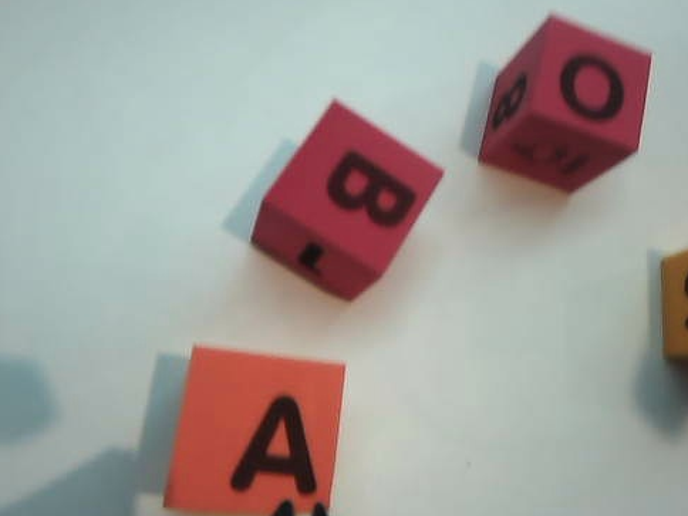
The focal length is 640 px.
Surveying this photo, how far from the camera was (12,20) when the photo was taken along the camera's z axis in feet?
0.918

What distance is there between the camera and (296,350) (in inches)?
10.48

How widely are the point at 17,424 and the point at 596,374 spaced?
0.240 meters

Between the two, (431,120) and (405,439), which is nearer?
(405,439)

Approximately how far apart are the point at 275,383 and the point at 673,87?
0.277 meters

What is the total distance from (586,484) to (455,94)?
19.0 cm

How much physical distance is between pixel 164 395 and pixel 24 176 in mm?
104

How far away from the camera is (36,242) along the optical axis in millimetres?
257

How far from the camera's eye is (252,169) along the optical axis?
28.4 cm

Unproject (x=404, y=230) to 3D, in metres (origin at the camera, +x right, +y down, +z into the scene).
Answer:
(0.022, -0.010, 0.237)

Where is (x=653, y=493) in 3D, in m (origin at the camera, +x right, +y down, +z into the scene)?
(0.137, 0.105, 0.282)

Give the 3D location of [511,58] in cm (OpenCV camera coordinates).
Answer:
(8.5, -10.1, 32.9)

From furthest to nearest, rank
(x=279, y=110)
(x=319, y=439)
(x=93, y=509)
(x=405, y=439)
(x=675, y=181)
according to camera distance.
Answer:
(x=675, y=181) → (x=279, y=110) → (x=405, y=439) → (x=93, y=509) → (x=319, y=439)

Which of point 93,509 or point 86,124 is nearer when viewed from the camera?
point 93,509

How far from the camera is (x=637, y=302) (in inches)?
12.06

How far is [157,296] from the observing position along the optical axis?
261mm

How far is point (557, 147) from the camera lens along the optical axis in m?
0.278

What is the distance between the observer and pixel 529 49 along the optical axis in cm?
28.7

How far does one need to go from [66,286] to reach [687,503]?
28.1 centimetres

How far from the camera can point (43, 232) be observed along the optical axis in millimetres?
259

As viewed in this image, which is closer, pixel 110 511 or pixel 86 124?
pixel 110 511

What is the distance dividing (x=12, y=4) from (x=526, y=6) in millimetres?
245

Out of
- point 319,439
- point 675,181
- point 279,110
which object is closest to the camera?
point 319,439
